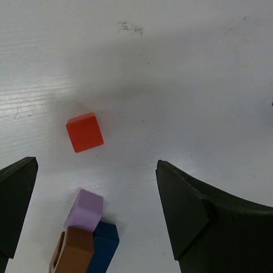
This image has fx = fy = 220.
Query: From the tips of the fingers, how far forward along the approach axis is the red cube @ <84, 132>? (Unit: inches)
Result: About 2.3 in.
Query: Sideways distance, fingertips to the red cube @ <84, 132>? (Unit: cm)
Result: 1.3 cm left.
